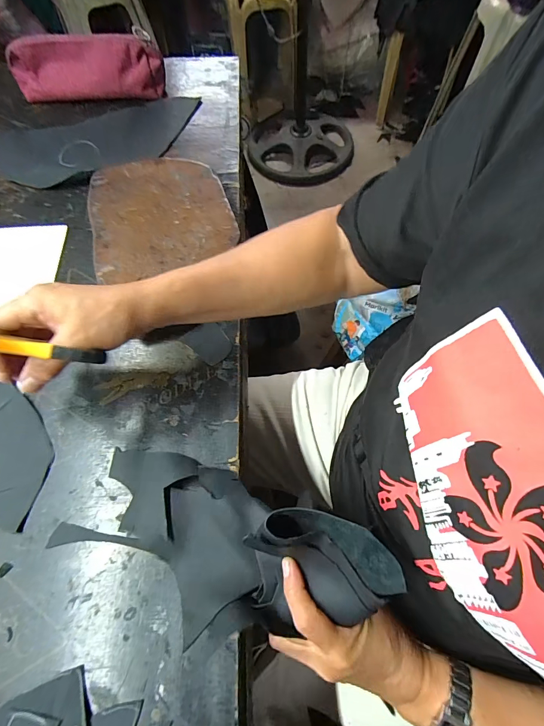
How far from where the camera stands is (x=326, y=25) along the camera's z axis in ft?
5.197

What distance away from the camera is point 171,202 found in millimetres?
477

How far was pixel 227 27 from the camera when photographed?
1741 mm

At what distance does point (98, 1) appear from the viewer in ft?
4.309

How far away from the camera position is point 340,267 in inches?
13.56

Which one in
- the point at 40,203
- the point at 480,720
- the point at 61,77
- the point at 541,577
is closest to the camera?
the point at 541,577

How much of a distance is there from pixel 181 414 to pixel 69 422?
4.48 inches

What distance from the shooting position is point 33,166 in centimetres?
55.1

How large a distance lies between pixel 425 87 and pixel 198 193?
1686 millimetres

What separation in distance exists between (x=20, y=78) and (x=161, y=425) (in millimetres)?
647

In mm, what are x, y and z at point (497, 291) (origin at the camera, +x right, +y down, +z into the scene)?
(118, -36, 184)

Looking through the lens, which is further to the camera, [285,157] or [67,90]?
[285,157]

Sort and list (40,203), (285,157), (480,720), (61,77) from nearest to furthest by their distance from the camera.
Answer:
(480,720), (40,203), (61,77), (285,157)

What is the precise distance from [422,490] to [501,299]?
12.8 centimetres

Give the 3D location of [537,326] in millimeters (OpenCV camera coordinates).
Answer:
(129, -17, 169)

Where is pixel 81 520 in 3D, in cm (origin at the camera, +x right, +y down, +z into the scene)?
(-17.3, 14.4, 32.0)

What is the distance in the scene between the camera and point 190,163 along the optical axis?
1.670 feet

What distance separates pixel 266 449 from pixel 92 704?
27.3cm

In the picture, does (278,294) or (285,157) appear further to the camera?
(285,157)

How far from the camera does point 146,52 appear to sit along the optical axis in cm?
57.7

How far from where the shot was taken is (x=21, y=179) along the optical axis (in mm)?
543

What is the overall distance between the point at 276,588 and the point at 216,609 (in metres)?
0.050

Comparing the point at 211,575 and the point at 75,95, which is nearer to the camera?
the point at 211,575
